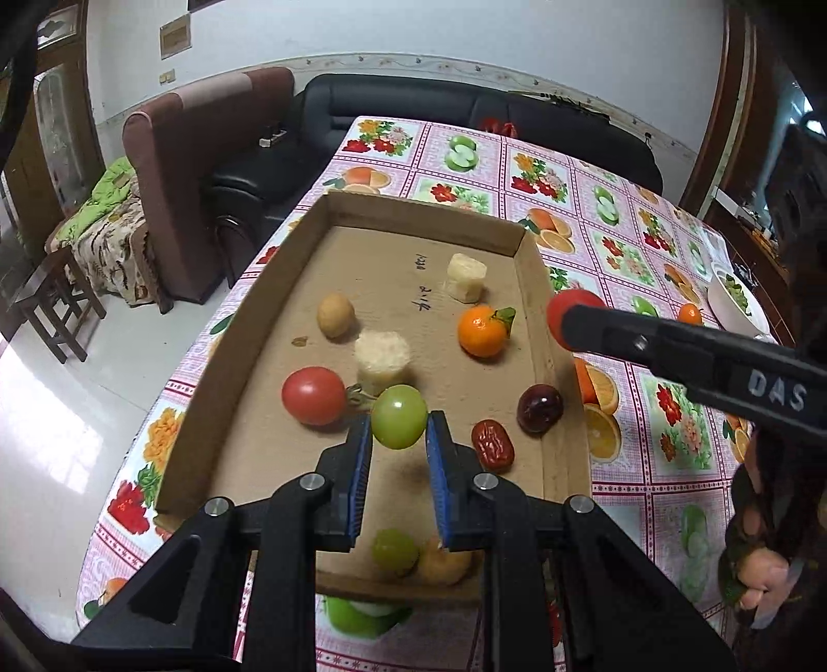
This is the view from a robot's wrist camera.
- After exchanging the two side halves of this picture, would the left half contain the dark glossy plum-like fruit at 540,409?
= yes
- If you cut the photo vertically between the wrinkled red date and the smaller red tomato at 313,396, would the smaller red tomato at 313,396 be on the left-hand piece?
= yes
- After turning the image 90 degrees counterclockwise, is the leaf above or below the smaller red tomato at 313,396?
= above
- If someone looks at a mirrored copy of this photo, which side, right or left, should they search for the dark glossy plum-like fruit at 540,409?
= left
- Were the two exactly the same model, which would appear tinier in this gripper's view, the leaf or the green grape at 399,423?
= the leaf
